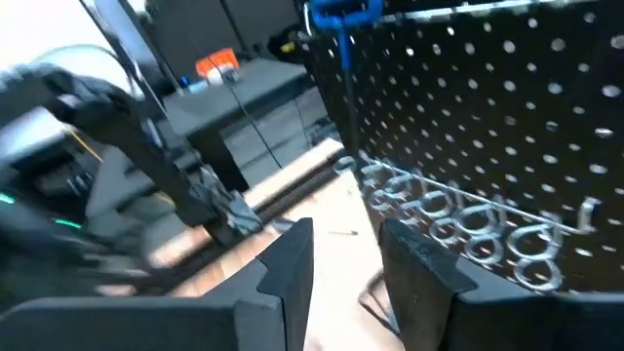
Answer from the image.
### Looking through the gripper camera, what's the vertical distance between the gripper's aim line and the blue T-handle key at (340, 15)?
up: 89 millimetres

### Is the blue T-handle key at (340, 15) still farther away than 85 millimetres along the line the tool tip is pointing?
yes

